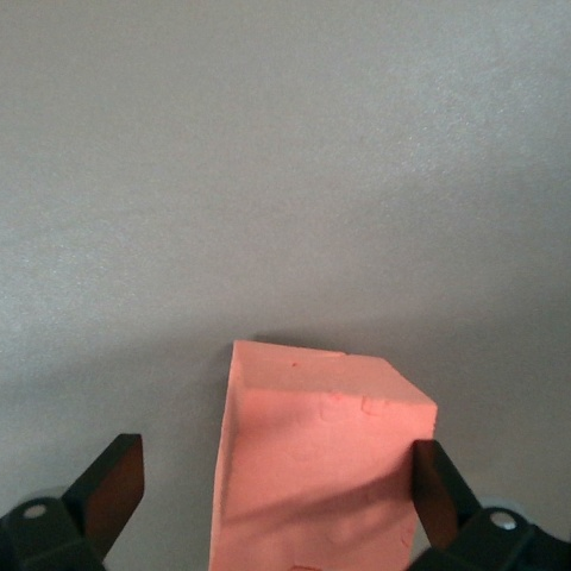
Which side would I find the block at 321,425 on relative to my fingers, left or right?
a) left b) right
b) right
